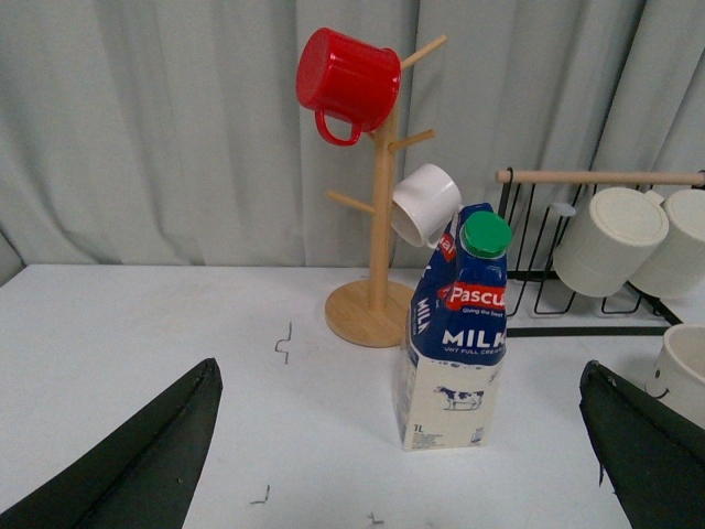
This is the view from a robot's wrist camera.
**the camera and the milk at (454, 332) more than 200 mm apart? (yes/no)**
yes

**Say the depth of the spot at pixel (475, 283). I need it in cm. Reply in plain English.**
Measured from the camera, the spot at pixel (475, 283) is 29.3 cm away.

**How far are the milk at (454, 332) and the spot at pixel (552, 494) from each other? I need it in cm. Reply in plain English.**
Taking depth into account, the milk at (454, 332) and the spot at pixel (552, 494) are 17.0 cm apart.

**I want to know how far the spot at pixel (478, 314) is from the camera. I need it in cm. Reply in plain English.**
Along the camera's viewing axis, the spot at pixel (478, 314) is 29.9 cm out.

